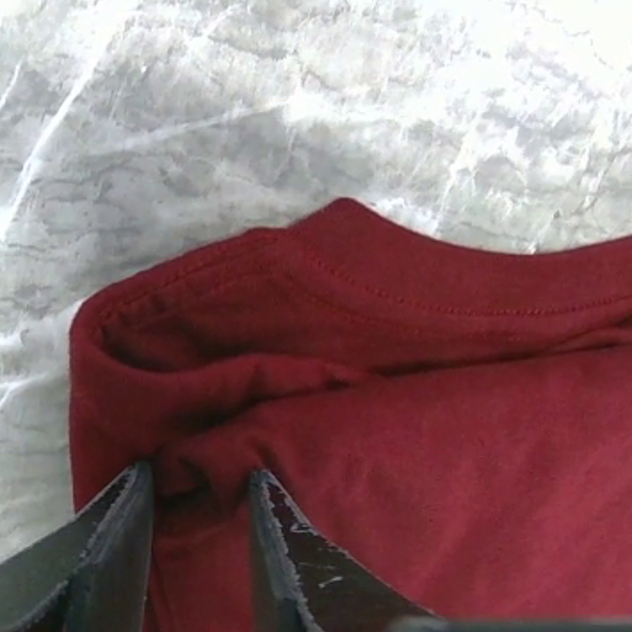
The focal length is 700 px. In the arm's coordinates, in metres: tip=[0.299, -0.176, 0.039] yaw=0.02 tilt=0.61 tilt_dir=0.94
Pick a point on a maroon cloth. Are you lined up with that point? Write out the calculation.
Maroon cloth: pixel (547, 433)
Spot straight below the gripper: (180, 458)
Offset right in the image ≈ 0.104 m
Offset up in the image ≈ -0.008 m (measured parallel to the ground, though from here the point appears above the landing spot)
Image right, in the arm's axes = (cos(yaw), sin(yaw)) = (cos(0.02), sin(0.02)) = (1.000, 0.020)
Image up, in the arm's axes = (-sin(yaw), cos(yaw)) = (-0.020, 1.000)
Move = offset right * image right + offset up * image up = 0.104 * (1.000, 0.020) + (-0.008) * (-0.020, 1.000) = (0.104, -0.006) m
New position = tip + move = (0.299, -0.176) + (0.104, -0.006) = (0.403, -0.182) m
Length of the move = sqrt(0.104^2 + (-0.006)^2) = 0.104 m
Lined up (within 0.02 m)? 0.104 >= 0.02, so no
